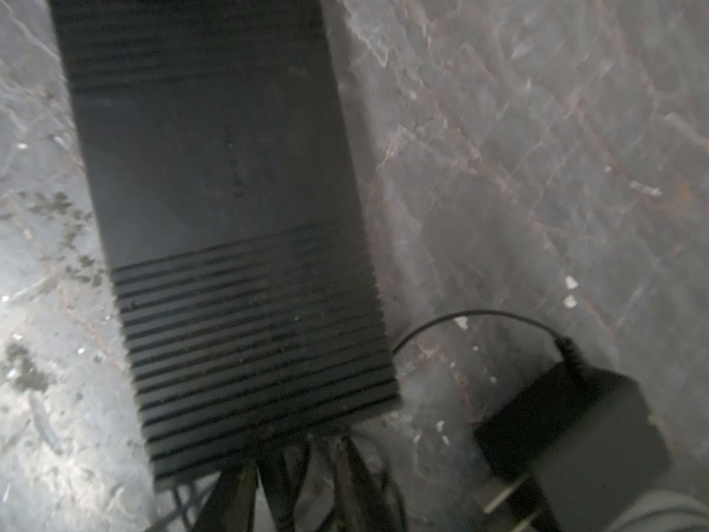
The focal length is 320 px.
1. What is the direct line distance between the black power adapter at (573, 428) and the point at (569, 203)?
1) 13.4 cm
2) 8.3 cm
2)
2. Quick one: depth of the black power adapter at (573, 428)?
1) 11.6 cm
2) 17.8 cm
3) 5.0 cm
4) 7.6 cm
1)
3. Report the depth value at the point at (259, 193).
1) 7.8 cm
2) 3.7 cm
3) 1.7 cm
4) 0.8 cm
1)
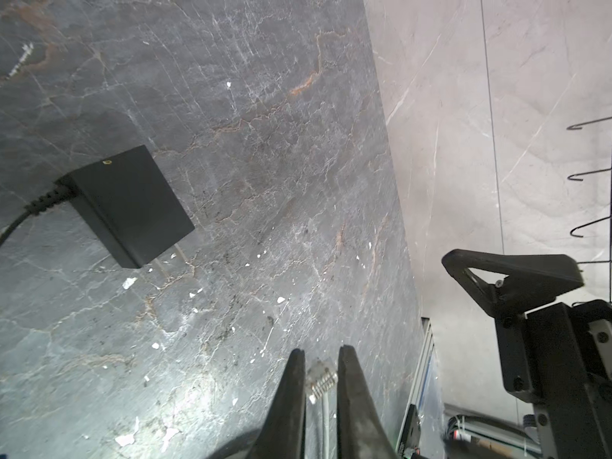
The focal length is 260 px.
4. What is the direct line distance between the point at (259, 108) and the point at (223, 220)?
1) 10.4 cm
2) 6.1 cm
1)
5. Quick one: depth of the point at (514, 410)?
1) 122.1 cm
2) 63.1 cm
2)
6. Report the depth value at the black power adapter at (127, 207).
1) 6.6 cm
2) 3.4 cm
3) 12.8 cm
3)
